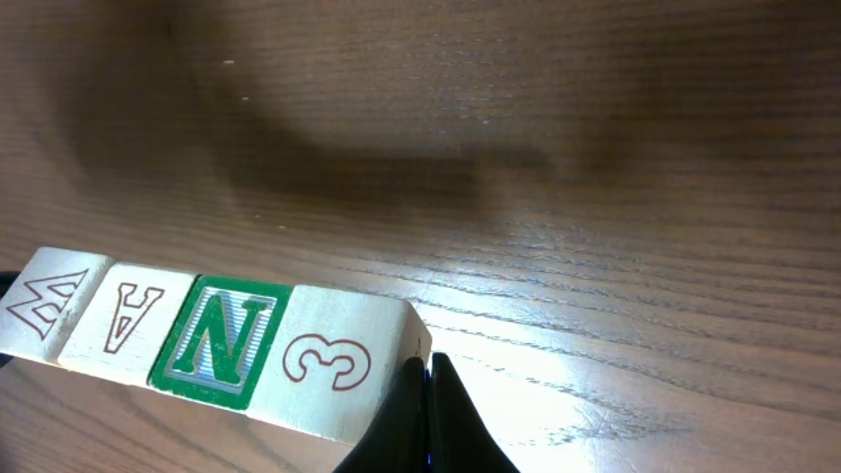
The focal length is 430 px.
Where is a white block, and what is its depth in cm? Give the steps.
Position in the image: (348, 337)
Endpoints: (323, 437), (361, 295)
Apparent span = √((361 − 323)² + (437 − 295)²) = 147 px
Real span ≈ 3.0 cm
Depth = focal length × real span / apparent span = 430 × 3.0 / 147 = 8.8 cm
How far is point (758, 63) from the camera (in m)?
0.123
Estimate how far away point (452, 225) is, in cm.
16.2
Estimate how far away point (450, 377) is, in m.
0.080
